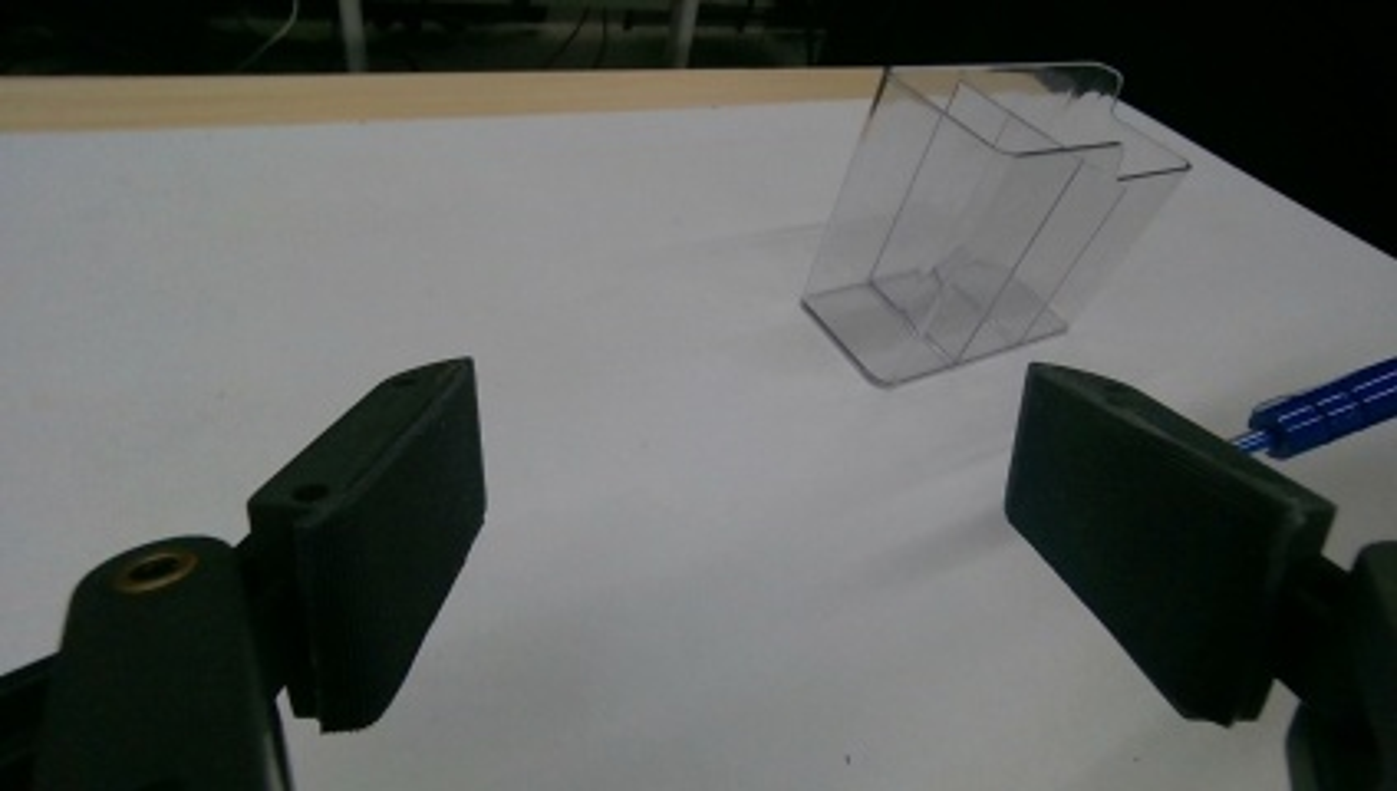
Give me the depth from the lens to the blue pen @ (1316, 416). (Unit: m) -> About 0.168m from the camera.
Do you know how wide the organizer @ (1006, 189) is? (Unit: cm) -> My estimate is 15.5cm.
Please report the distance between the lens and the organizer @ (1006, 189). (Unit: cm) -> Looks like 22.3cm.
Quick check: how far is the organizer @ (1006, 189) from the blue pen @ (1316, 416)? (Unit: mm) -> roughly 102mm
